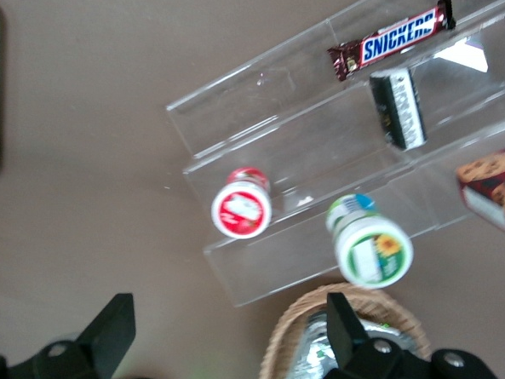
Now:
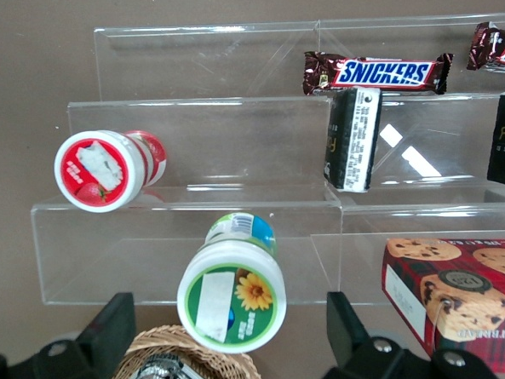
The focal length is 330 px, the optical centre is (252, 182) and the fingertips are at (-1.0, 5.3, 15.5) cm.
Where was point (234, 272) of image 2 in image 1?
[369, 239]
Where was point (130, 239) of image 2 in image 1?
[275, 244]
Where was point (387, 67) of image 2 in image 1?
[399, 31]
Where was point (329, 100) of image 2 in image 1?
[366, 84]
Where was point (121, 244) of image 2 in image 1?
[270, 249]
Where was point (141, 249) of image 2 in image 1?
[284, 247]
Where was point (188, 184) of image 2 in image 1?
[288, 189]
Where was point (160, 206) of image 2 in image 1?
[285, 215]
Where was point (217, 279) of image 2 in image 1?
[361, 247]
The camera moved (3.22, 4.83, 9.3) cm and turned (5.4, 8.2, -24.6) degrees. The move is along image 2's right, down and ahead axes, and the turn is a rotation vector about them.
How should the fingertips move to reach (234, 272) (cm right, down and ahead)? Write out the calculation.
Same point in image 1: (369, 239)
Lens distortion: small
Without the rotation = (369, 239) rotated by (-5.4, -8.2, 24.6) degrees = (282, 302)
Parallax in x = 282 - 234 = 48 px
Pixels from centre = 282 - 252 = 30 px
Depth = (focal length * move right - pixels from centre * move ahead) / parallax = (330 * 3.22 - 30 * 9.3) / 48 = (1062.6 - 279) / 48 = 783.6 / 48 = 16.3 cm
Right of the camera = (x - centre x) * depth / focal length = (234 - 252) * 16.3 / 330 = -0.9 cm
Down from the camera = (y - centre y) * depth / focal length = (272 - 182) * 16.3 / 330 = 4.4 cm
From the fingertips = (right, down, depth) - fingertips = (-0.9, 4.4, 16.3) - (-1.0, 5.3, 15.5) = (0.1, -0.9, 0.8) cm
Between the fingers? maybe
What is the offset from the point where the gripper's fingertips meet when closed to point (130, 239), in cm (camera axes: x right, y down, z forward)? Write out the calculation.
Same point in image 1: (275, 244)
Lens distortion: small
Without the rotation = (275, 244) rotated by (-5.4, -8.2, 24.6) degrees = (194, 270)
Parallax in x = 194 - 130 = 64 px
Pixels from centre = 194 - 252 = -58 px
Depth = (focal length * move right - pixels from centre * move ahead) / parallax = (330 * 3.22 - (-58) * 9.3) / 64 = (1062.6 - (-539.4)) / 64 = 1602 / 64 = 25.0 cm
Right of the camera = (x - centre x) * depth / focal length = (130 - 252) * 25.0 / 330 = -9.2 cm
Down from the camera = (y - centre y) * depth / focal length = (239 - 182) * 25.0 / 330 = 4.3 cm
From the fingertips = (right, down, depth) - fingertips = (-9.2, 4.3, 25.0) - (-1.0, 5.3, 15.5) = (-8.2, -1.0, 9.5) cm
Between the fingers? no
